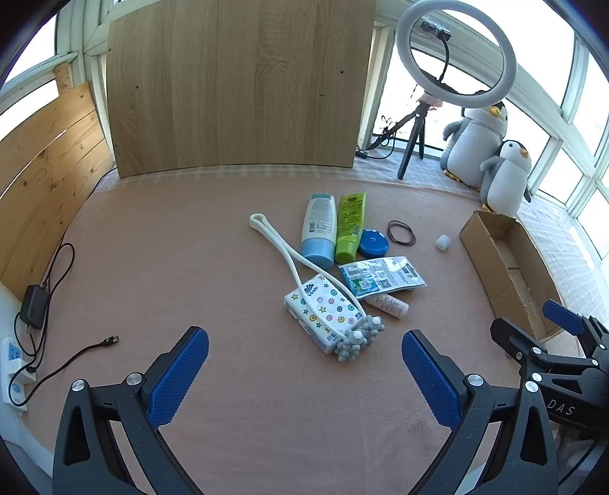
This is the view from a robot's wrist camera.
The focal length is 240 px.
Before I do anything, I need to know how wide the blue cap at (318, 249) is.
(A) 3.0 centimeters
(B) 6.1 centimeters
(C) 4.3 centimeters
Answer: C
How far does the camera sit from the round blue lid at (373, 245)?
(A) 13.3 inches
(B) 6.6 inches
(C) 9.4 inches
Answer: A
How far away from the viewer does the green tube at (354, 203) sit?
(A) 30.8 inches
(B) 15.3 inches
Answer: B
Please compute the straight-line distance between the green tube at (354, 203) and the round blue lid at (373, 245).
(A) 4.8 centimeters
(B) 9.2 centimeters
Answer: B
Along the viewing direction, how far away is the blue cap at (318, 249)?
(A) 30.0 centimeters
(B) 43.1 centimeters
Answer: A
